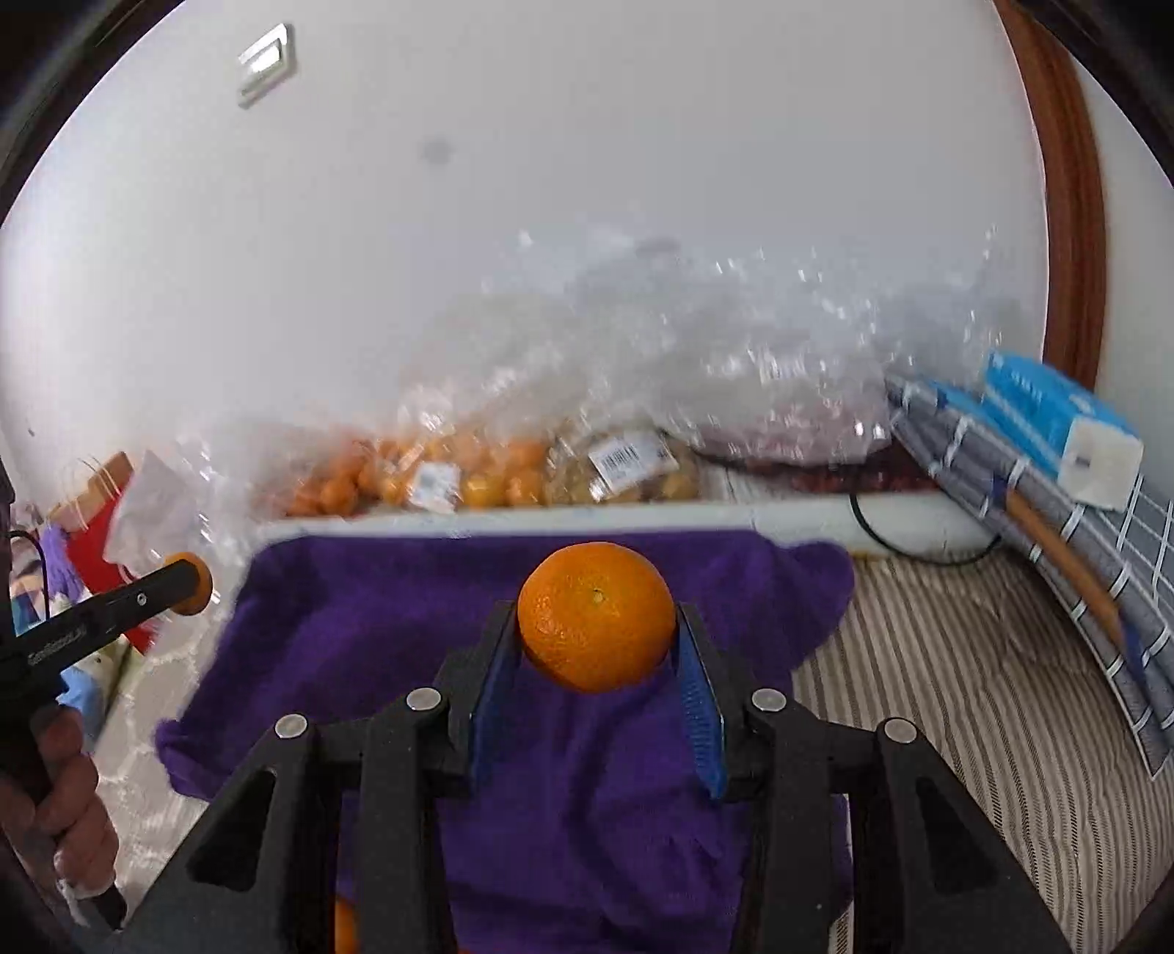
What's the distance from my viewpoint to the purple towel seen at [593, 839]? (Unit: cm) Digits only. 14.0
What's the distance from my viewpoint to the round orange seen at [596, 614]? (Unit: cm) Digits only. 10.2
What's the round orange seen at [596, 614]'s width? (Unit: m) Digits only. 0.039
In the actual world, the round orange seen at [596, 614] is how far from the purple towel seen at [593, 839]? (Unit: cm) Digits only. 11.3
